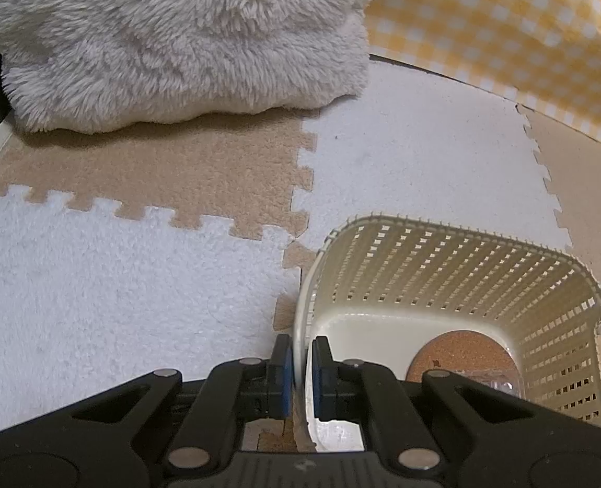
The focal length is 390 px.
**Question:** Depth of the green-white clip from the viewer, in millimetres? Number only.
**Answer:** Not visible

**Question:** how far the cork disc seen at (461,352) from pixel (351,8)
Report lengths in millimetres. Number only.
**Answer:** 315

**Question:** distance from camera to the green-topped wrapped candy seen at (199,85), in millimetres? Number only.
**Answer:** Can't see any green-topped wrapped candy

